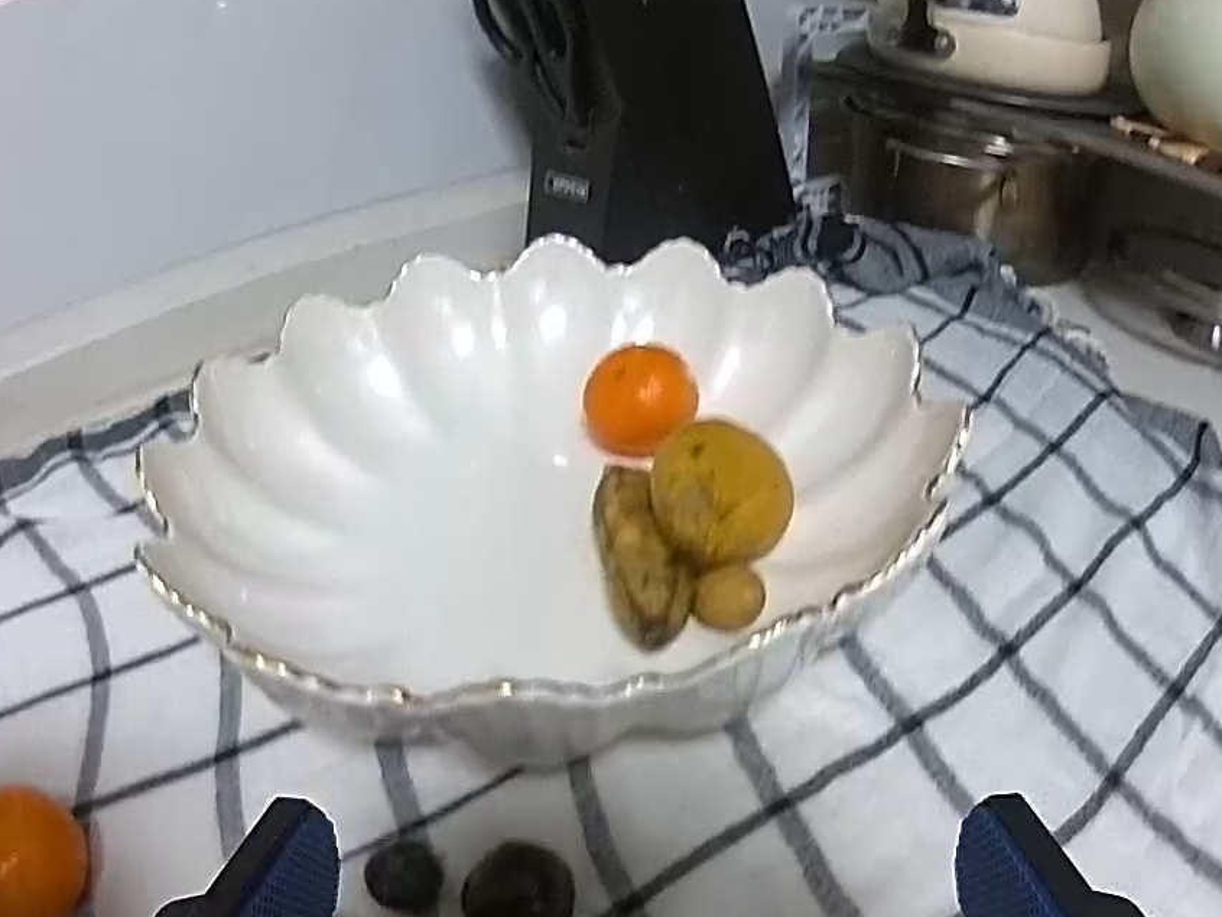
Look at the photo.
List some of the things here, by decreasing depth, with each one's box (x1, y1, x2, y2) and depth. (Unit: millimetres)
- white scalloped bowl: [139, 238, 968, 762]; 348 mm
- yellow round fruit: [649, 419, 794, 570]; 275 mm
- dark brown round fruit: [363, 838, 445, 914]; 220 mm

